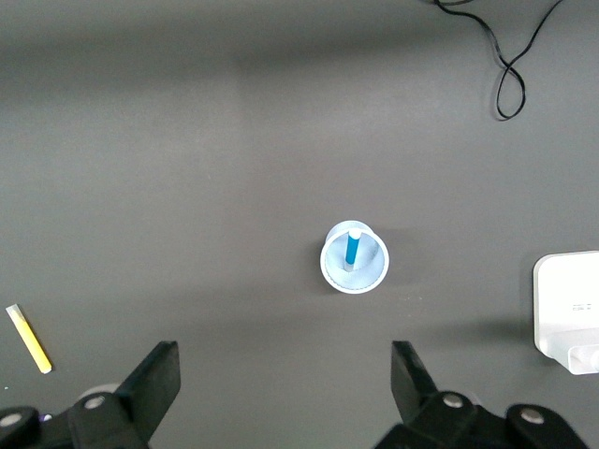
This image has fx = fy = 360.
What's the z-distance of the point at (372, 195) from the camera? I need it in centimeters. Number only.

56.5

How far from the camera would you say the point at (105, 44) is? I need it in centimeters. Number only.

55.1

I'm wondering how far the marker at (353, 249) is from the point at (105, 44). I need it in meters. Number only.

0.488

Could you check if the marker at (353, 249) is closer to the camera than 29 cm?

no

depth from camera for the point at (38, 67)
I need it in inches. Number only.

22.1

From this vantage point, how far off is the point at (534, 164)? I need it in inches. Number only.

21.4

